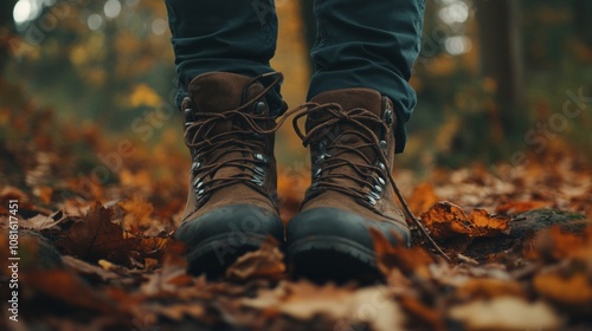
* **the boot tongue at (x=222, y=102) observed depth:** 95 centimetres
* **lens-to-boot lace at (x=339, y=158) distance:** 93 centimetres
* **the boot sole at (x=336, y=245) depth:** 83 centimetres
* **straight-line distance the fallen leaf at (x=462, y=222) to the brown leather boot at (x=230, y=169):** 27 centimetres
* **range to the brown leather boot at (x=230, y=169):** 93 centimetres
* **sensor-to-fallen leaf at (x=462, y=222) distance:** 100 centimetres
* **distance the boot lace at (x=339, y=158) to the boot sole at (x=336, y=245):** 13 centimetres
